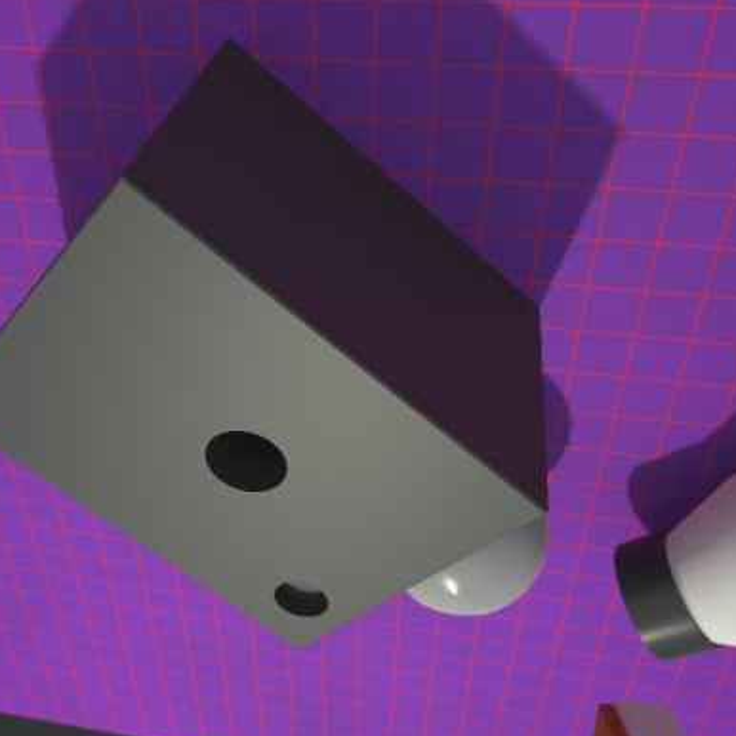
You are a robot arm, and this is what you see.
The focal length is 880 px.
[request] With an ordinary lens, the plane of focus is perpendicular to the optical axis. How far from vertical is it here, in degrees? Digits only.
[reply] 51
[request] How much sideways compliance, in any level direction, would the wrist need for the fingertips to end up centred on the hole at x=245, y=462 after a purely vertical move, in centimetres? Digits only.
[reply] 3.6
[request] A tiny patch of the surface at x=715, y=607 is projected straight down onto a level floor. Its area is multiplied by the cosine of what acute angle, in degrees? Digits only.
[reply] 37
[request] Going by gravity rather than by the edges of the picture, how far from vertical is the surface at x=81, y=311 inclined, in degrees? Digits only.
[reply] 90
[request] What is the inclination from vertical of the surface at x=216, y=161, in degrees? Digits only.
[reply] 0
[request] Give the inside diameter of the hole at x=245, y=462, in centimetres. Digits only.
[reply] 1.6
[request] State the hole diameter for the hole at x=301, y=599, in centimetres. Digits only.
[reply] 1.2
